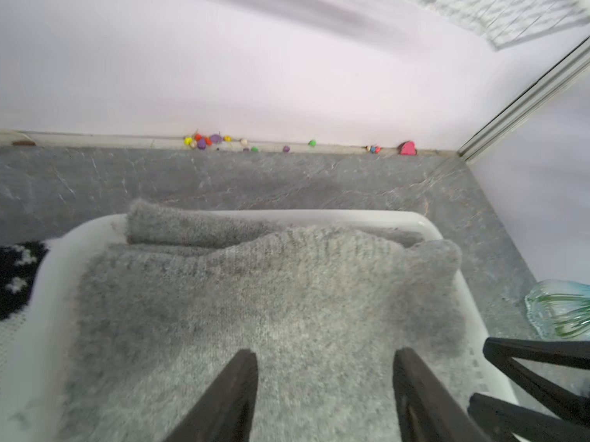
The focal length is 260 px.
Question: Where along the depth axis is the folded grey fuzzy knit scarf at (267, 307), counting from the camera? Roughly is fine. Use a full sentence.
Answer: The distance between the lens and the folded grey fuzzy knit scarf at (267, 307) is 0.18 m.

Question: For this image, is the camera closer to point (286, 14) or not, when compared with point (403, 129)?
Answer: yes

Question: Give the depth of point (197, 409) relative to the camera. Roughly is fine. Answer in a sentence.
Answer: The distance from the camera to point (197, 409) comes out to 0.07 m.

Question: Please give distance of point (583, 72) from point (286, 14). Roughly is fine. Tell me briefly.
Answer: The 3D distance between point (583, 72) and point (286, 14) comes to 0.56 m.

